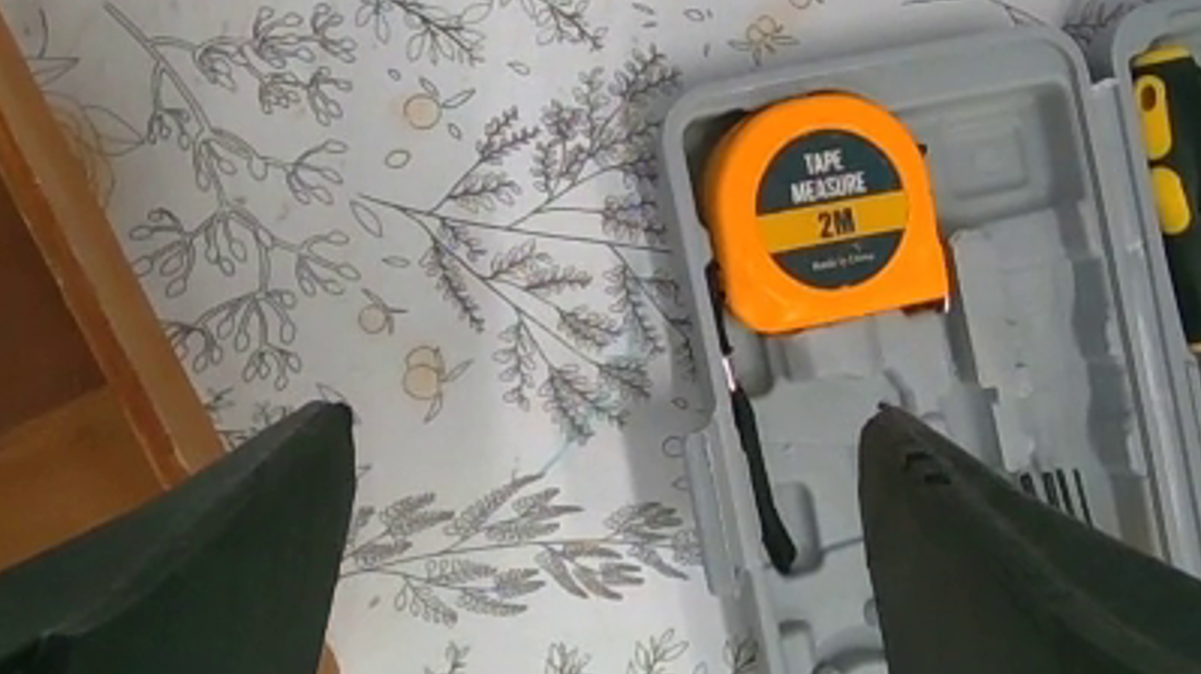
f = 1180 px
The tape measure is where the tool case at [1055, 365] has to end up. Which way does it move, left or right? left
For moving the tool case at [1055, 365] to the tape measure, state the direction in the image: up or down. up
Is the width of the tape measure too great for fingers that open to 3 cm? yep
